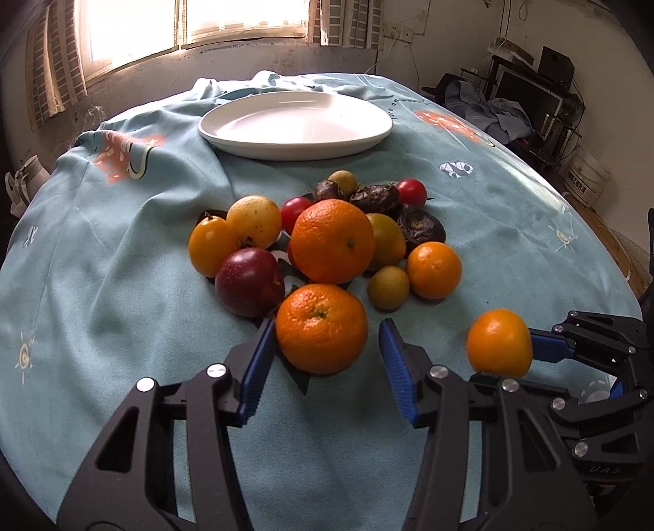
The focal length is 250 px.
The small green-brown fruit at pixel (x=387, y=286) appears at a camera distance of fourteen centimetres.
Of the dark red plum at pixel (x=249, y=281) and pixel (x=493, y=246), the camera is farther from pixel (x=493, y=246).
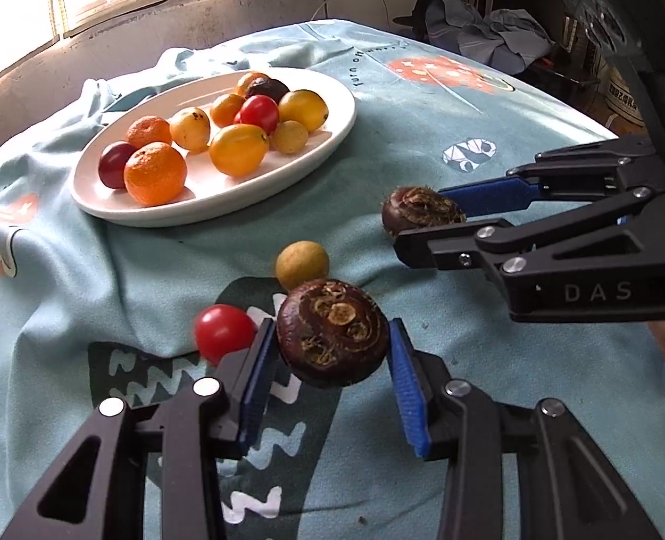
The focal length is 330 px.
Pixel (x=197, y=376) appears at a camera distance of fourteen centimetres.
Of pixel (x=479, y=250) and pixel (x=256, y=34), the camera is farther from pixel (x=256, y=34).
